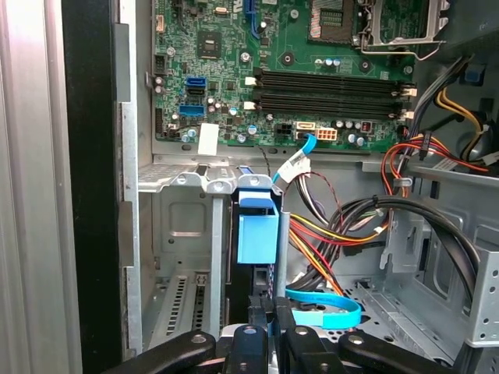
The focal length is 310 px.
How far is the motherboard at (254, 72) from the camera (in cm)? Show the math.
Actual size ≈ 24.4 cm
Edge pixels: (152, 70), (411, 76)
Apparent size = √((411 - 152)² + (76 - 70)²) = 259 px
Distance = focal length × actual size / apparent size = 310 × 24.4 / 259 = 29.2 cm
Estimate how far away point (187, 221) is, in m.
0.314
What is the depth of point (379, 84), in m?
0.290
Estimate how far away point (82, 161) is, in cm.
13.0
